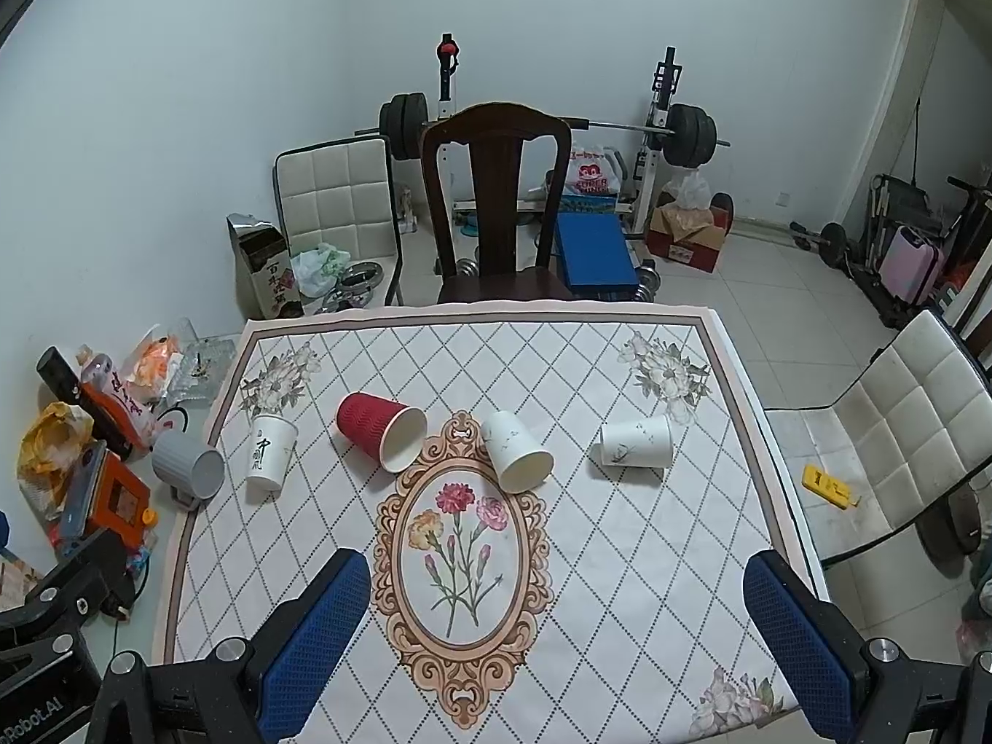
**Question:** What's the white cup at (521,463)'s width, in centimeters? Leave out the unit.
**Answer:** 5.8

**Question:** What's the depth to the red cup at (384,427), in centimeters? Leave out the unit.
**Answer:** 51.6

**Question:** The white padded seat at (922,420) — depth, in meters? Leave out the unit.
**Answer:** 0.813

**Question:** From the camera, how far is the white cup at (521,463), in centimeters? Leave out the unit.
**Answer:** 53.3

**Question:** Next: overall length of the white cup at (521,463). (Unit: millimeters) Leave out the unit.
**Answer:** 104

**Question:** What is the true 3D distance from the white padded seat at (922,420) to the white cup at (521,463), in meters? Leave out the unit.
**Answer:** 0.960

